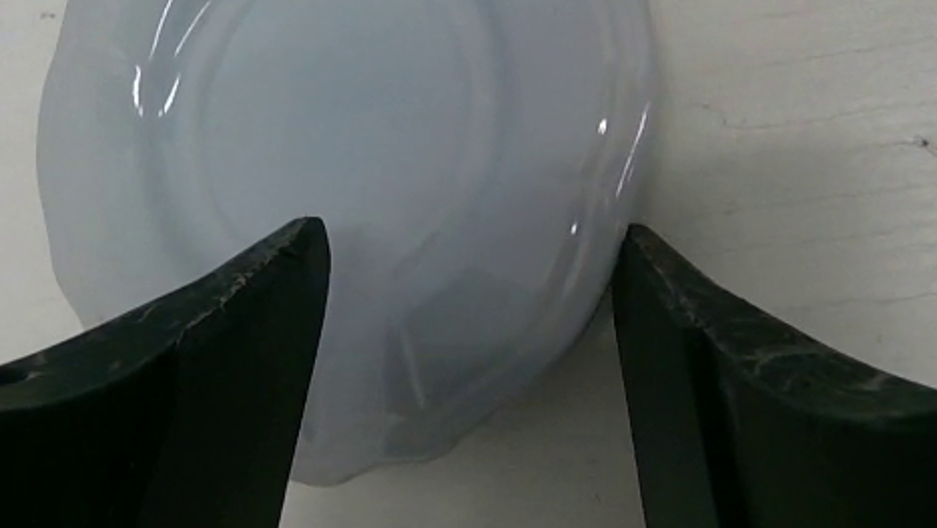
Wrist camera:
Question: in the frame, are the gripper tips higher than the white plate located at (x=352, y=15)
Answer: no

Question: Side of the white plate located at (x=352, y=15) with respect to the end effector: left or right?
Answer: left

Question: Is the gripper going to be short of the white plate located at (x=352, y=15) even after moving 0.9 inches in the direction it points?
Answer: yes

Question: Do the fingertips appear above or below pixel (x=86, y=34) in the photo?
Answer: below

